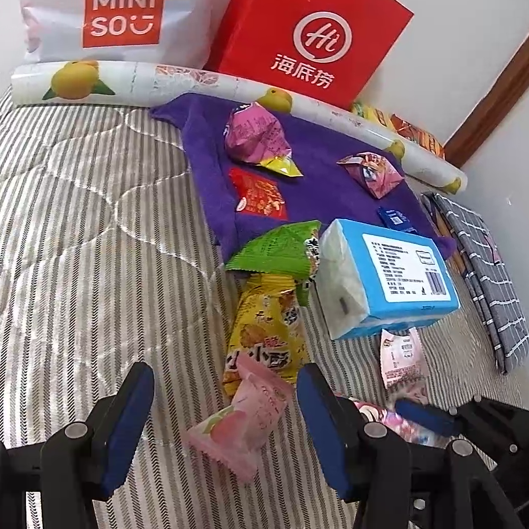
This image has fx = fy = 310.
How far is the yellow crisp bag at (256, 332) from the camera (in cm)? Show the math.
Real size: about 4.9 cm
Opposite edges: (230, 337), (302, 324)
Size in the image = sqrt((302 - 230)^2 + (337 - 324)^2) = 73 px
Depth = focal length * real size / size in the image = 310 * 4.9 / 73 = 20.8 cm
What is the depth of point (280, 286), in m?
0.193
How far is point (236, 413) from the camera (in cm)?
17.0
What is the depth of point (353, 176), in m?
0.398
